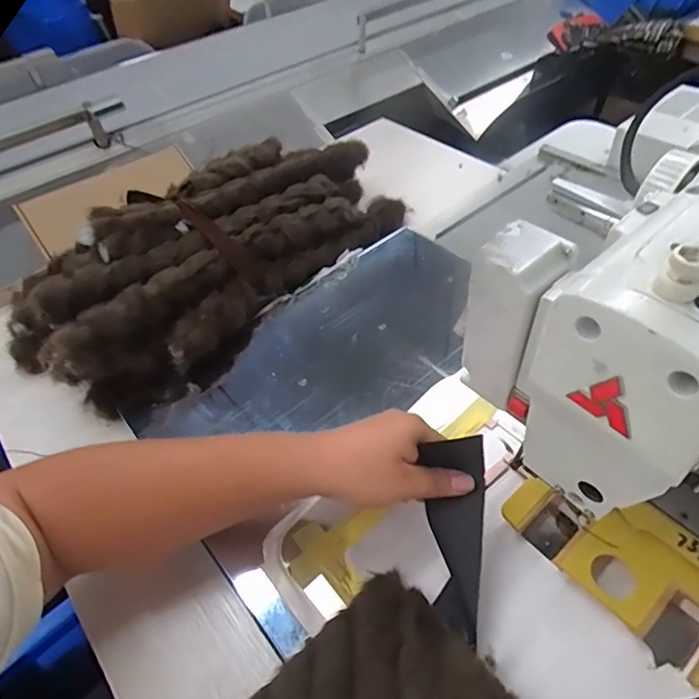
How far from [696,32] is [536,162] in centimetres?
104.5

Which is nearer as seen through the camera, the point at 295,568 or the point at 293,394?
the point at 295,568

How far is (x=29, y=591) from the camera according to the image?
0.340 metres

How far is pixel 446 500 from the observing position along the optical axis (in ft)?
1.342

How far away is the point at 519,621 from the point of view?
1.290ft

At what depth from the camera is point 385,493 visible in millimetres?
400

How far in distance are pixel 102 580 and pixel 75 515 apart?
3.04 inches

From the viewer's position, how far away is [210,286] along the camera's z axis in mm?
592

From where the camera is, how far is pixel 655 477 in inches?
11.17

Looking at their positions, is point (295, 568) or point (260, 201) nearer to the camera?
point (295, 568)

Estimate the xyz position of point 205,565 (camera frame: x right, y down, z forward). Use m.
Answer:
(-0.128, 0.191, 0.450)

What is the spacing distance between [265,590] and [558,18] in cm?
175.8

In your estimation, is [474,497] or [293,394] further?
[293,394]

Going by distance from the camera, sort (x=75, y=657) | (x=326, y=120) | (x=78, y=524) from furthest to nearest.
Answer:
(x=326, y=120) → (x=75, y=657) → (x=78, y=524)

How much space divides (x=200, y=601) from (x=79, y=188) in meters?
0.836

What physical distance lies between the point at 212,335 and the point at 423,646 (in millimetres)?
388

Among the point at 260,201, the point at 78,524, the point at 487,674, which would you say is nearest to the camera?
the point at 487,674

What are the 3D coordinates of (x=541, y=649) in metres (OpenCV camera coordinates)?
(0.143, 0.223, 0.380)

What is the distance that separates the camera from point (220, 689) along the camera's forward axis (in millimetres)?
393

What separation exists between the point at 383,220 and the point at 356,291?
153mm

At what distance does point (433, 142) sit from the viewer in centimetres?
87.7

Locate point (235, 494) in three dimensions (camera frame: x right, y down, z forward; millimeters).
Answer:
(-90, 115, 403)

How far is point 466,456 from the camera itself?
390 millimetres
